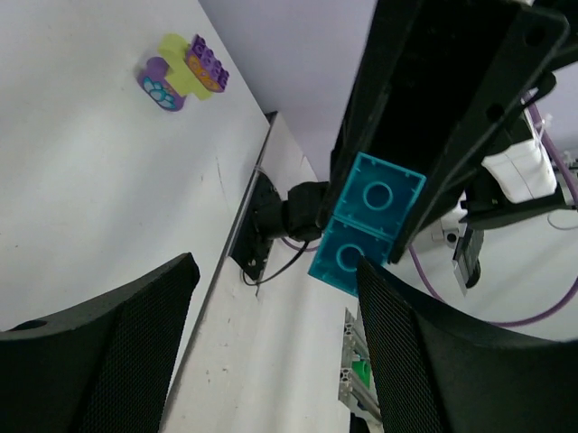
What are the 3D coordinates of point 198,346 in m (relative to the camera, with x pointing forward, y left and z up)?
(0.446, 0.113, -0.162)

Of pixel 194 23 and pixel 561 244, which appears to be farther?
pixel 561 244

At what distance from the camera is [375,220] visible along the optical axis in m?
0.16

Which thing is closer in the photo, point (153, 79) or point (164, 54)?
point (164, 54)

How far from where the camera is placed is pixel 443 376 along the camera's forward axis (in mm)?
65

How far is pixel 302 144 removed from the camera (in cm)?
83.8

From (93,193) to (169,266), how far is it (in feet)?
0.93

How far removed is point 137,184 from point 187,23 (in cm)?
30.7

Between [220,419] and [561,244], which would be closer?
[220,419]

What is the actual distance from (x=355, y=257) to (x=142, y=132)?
14.20 inches

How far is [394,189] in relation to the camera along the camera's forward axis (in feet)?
0.52

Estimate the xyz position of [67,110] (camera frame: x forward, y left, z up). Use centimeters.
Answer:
(34.9, 22.0, 10.8)

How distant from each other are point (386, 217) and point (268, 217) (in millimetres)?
437

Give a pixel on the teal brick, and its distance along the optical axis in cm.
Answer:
[370,221], 16.2 cm

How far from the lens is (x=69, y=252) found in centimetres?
32.7

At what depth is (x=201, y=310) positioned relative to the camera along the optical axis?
18.41 inches

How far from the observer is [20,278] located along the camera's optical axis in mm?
287

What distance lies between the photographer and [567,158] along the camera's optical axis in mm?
720
